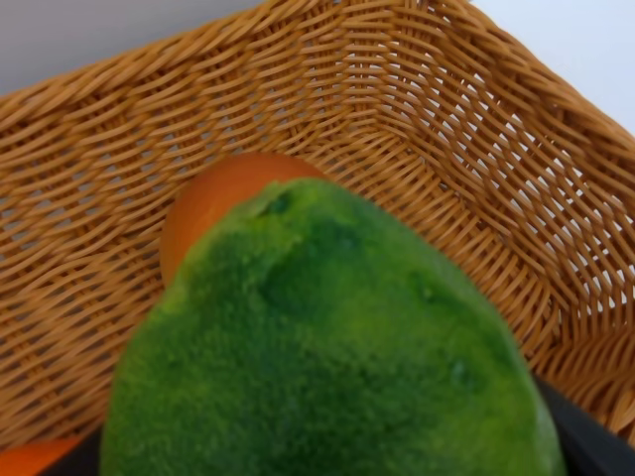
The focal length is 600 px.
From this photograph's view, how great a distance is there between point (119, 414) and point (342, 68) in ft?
0.73

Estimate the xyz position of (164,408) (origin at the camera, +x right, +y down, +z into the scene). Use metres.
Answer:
(-0.018, 0.019, 0.069)

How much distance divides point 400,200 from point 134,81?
0.417 feet

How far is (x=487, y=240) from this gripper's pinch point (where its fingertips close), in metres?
0.17

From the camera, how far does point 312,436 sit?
0.06 m

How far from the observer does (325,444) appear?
0.06m

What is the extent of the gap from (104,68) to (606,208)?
0.609 ft

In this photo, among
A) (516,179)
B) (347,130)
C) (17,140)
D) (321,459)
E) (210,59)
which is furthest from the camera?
(347,130)

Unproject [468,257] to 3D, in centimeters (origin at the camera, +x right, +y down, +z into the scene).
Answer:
(6.5, 0.7, 26.7)

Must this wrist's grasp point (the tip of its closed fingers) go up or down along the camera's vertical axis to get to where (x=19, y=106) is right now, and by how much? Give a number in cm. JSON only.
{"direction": "up", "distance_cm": 7.4}

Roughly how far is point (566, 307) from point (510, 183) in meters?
0.06

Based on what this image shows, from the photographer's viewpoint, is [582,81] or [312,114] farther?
[582,81]

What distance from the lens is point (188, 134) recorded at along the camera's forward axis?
24.2cm

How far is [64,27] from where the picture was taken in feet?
0.81

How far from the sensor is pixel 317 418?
6.3 centimetres

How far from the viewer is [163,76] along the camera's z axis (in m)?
0.22

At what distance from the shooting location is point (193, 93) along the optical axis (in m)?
0.23

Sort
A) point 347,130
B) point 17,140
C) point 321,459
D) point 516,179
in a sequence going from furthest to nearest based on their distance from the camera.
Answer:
point 347,130 > point 516,179 > point 17,140 > point 321,459

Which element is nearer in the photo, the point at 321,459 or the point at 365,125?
the point at 321,459

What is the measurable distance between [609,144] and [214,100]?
14.8cm

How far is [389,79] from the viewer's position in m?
0.28

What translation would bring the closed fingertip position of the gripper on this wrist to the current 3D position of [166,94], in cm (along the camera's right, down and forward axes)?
(-6.1, -8.4, 10.0)

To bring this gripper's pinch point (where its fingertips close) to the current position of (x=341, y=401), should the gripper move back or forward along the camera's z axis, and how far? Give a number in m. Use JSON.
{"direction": "back", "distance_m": 0.060}

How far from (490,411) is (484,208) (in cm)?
21.6

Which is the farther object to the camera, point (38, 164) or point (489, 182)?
point (489, 182)

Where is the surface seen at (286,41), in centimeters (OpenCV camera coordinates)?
(-1.4, -8.0, 24.2)

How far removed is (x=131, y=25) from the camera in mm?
261
